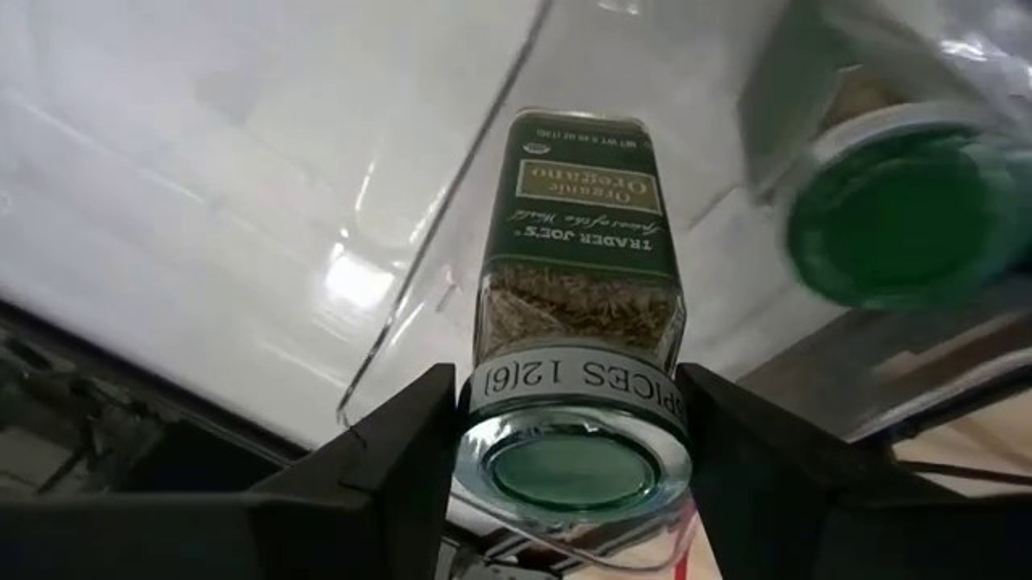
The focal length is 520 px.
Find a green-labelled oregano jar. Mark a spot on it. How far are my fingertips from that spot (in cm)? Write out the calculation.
Where the fingertips would meet: at (568, 386), depth ≈ 11.0 cm
Green-labelled oregano jar: at (574, 256), depth ≈ 10.2 cm
Ahead = object depth − fingertip depth = 10.2 − 11.0 = -0.8 cm
Right of the fingertips ≈ 0.0 cm
Down from the fingertips ≈ -2.7 cm
Straight-line distance = √(ahead² + right² + down²) = √((-0.8)² + 0.0² + (-2.7)²) = 2.8 cm
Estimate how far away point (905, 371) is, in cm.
24.7
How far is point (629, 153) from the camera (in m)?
0.131
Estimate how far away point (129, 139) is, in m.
0.287
